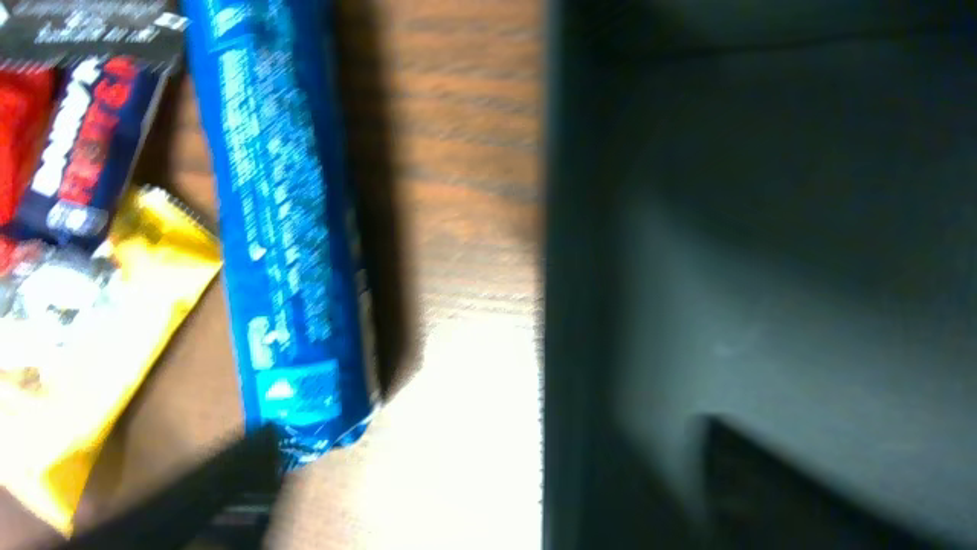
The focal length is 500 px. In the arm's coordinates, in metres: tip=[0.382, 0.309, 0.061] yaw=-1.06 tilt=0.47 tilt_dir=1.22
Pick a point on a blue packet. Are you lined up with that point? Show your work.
Blue packet: at (260, 54)
Going straight down, the gripper lands at: (552, 365)
Gap right in the image: about -0.072 m
Gap up in the image: about 0.090 m
Image right, in the arm's axes = (cos(yaw), sin(yaw)) = (cos(-1.06), sin(-1.06)) = (0.489, -0.872)
Image up, in the arm's axes = (-sin(yaw), cos(yaw)) = (0.872, 0.489)
Move = gap right * image right + gap up * image up = -0.072 * (0.489, -0.872) + 0.090 * (0.872, 0.489) = (0.043, 0.107) m
New position = tip + move = (0.382, 0.309) + (0.043, 0.107) = (0.425, 0.416) m
Length of the move = sqrt(0.043^2 + 0.107^2) = 0.115 m
Lined up (within 0.02 m)? 0.115 >= 0.02, so no
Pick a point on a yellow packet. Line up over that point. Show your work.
Yellow packet: at (96, 307)
Going straight down, the gripper lands at: (552, 365)
Gap right in the image: about -0.165 m
Gap up in the image: about 0.014 m
Image right, in the arm's axes = (cos(yaw), sin(yaw)) = (cos(-1.06), sin(-1.06)) = (0.489, -0.872)
Image up, in the arm's axes = (-sin(yaw), cos(yaw)) = (0.872, 0.489)
Move = gap right * image right + gap up * image up = -0.165 * (0.489, -0.872) + 0.014 * (0.872, 0.489) = (-0.068, 0.151) m
New position = tip + move = (0.382, 0.309) + (-0.068, 0.151) = (0.314, 0.460) m
Length of the move = sqrt((-0.068)^2 + 0.151^2) = 0.166 m
Already lined up (within 0.02 m)? 0.166 >= 0.02, so no
